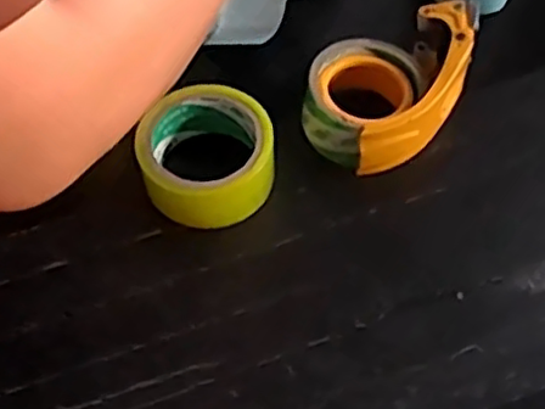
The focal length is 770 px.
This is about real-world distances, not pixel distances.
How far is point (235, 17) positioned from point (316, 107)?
0.439ft

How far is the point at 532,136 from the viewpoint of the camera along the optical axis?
0.59 metres

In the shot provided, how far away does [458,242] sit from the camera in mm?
546

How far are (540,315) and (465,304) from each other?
5.0cm

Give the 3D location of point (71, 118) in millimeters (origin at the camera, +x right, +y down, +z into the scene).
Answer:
(-94, -40, 360)

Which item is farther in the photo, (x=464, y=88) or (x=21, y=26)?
(x=464, y=88)

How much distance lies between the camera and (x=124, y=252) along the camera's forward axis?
54.6 centimetres

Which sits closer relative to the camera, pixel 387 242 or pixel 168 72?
pixel 168 72

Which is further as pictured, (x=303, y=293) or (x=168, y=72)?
(x=303, y=293)

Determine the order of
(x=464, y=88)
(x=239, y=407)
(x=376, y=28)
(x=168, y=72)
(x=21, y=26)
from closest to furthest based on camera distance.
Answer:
(x=21, y=26) → (x=168, y=72) → (x=239, y=407) → (x=464, y=88) → (x=376, y=28)

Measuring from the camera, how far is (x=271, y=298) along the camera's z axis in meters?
0.53

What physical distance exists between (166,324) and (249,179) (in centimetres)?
11.5

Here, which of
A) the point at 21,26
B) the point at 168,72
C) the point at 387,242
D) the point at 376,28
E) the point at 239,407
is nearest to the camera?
the point at 21,26

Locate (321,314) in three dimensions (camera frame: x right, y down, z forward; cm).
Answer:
(3.4, 7.5, 51.9)

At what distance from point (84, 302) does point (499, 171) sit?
317mm

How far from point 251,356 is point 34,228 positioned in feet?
0.60

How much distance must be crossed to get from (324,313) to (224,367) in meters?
0.08

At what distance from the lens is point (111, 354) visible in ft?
1.66

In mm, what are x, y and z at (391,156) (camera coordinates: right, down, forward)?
(86, -35, 560)

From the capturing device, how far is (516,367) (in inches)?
19.44

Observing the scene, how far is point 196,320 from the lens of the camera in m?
0.52

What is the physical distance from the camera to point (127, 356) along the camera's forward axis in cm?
50.6

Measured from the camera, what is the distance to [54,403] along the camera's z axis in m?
0.49
